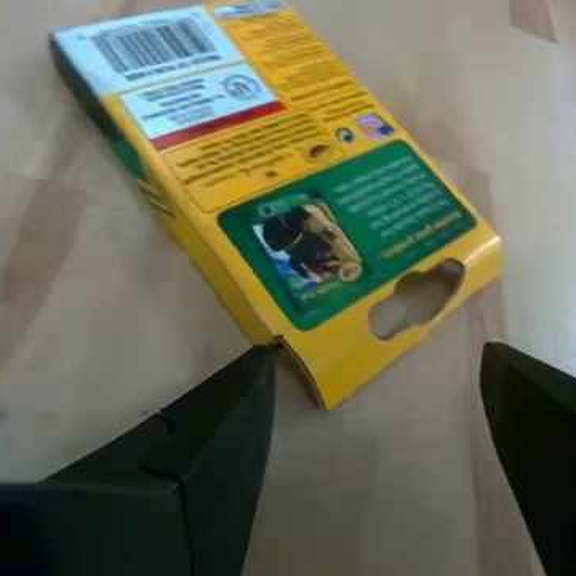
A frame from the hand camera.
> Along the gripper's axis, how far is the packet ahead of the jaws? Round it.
Roughly 3 centimeters.
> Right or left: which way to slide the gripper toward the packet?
Left.
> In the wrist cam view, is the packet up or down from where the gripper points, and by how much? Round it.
Up 3 centimeters.
